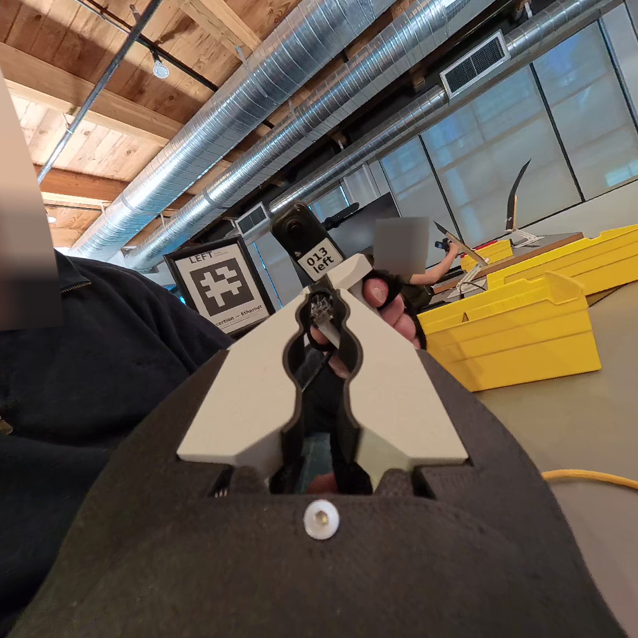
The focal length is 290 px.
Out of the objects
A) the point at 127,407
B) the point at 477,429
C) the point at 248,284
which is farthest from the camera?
the point at 248,284

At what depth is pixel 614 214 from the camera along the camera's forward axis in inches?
151.12

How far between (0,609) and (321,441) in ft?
1.06

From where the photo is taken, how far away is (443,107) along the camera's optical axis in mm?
3929

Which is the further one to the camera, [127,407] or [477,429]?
[127,407]

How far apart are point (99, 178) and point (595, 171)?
643.6 cm

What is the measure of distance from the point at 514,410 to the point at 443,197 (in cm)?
509.7

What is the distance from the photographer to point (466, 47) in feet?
12.35

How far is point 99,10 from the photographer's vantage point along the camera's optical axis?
2079mm

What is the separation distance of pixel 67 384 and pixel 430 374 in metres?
0.38

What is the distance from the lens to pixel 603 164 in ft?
12.64

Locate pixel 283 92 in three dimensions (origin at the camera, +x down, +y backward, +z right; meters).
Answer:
(-2.063, -2.657, -0.322)

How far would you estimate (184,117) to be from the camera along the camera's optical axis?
3290 millimetres

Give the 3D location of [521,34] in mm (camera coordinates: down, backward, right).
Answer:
(-3255, -3345, 2320)

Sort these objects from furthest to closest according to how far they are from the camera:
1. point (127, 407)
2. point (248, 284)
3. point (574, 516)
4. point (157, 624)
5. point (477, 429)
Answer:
point (248, 284) → point (127, 407) → point (574, 516) → point (477, 429) → point (157, 624)

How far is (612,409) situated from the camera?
271 mm

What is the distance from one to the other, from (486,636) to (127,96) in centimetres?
398.5

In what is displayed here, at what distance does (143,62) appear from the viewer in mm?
2565

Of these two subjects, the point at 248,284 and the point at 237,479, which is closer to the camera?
the point at 237,479

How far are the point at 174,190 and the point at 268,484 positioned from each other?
13.112 ft

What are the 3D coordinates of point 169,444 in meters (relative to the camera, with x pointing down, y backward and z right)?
(0.029, -0.065, -0.034)

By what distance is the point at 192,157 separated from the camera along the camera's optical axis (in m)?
3.02

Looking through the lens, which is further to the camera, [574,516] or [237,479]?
[574,516]
